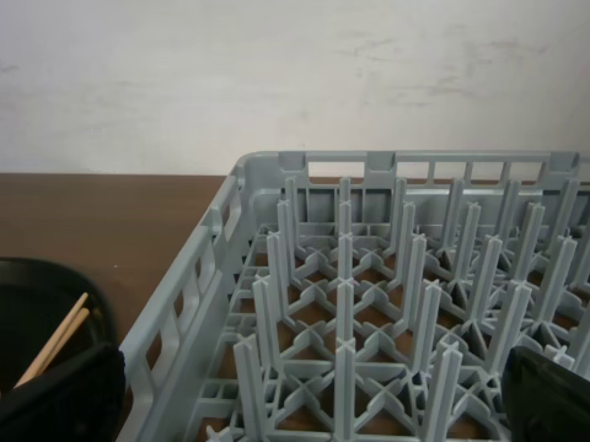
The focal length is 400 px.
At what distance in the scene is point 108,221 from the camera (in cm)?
53.5

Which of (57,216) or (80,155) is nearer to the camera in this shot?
(57,216)

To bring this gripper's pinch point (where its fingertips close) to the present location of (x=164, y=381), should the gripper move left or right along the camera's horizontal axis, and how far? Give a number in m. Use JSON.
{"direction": "left", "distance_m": 0.076}

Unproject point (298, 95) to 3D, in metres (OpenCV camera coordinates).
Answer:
(0.005, -0.183, 0.579)

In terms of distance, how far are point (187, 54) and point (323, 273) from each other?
38.5 centimetres

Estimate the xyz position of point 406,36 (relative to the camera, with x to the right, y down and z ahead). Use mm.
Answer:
(149, -248, 525)

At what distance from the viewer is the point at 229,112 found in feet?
1.982

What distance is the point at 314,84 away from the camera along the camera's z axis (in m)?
0.569

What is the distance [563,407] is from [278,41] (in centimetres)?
55.9

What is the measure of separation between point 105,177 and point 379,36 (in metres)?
0.482

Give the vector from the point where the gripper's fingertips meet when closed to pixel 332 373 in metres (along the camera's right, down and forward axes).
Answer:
(0.023, 0.073, 0.183)

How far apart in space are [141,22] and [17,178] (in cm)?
35.0

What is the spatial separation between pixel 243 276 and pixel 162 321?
6.27 inches

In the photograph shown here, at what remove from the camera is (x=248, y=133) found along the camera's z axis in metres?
0.616

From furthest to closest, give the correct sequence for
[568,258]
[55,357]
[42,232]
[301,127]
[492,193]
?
[301,127]
[42,232]
[492,193]
[55,357]
[568,258]

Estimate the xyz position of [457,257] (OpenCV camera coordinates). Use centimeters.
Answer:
(15.2, 3.4, 36.6)

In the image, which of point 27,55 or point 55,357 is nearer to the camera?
point 55,357

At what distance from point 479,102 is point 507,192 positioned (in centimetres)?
21.3

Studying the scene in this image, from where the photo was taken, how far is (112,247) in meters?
0.479

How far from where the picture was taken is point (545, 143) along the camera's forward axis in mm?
572

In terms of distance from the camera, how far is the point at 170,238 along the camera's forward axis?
1.605 feet

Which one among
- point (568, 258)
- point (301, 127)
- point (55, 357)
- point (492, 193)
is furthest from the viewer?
point (301, 127)

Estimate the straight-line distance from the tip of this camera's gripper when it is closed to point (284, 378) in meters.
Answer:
0.197

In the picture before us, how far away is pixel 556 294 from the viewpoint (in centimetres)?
30.8

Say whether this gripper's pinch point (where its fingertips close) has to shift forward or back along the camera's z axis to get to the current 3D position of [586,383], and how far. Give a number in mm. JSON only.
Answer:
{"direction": "back", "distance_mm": 25}

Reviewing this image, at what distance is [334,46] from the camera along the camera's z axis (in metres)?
0.541

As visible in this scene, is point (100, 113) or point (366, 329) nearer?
point (366, 329)
